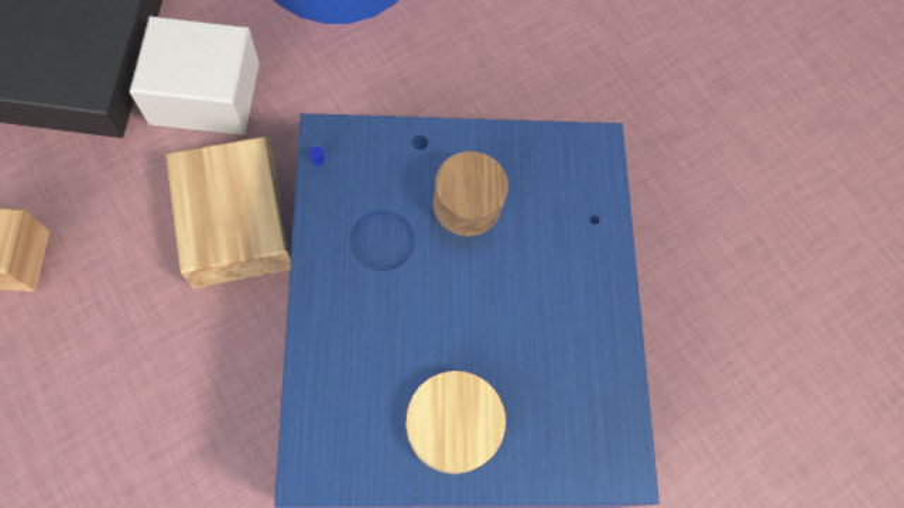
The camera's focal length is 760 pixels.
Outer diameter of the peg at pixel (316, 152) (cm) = 0.5
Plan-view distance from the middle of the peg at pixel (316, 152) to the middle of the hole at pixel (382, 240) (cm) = 4.3
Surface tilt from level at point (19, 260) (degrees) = 90
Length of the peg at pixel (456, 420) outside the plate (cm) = 0.9
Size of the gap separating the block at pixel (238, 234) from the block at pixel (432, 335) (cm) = 0.6
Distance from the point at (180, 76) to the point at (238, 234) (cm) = 7.9
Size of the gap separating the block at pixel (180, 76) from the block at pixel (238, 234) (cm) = 1.5
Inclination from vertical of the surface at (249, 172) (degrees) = 90
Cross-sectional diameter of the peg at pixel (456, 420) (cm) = 3.5
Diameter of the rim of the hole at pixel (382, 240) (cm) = 2.5
